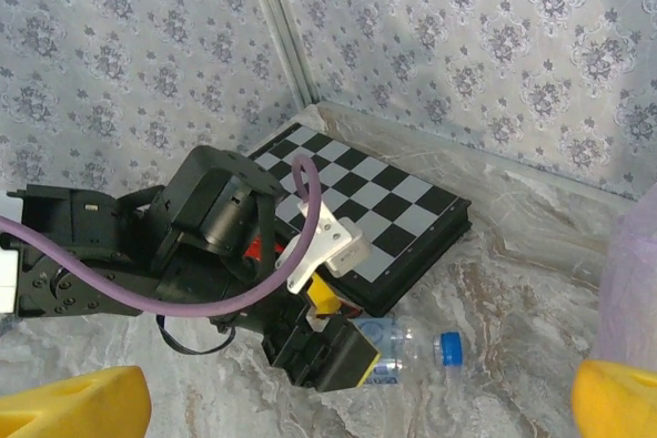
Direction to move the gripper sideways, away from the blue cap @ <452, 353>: left.
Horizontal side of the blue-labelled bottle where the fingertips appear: left
